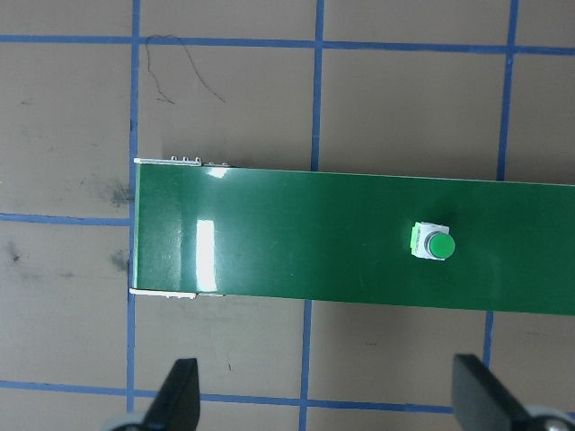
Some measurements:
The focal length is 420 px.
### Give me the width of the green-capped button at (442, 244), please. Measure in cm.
2.6 cm

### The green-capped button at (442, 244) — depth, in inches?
16.6 in

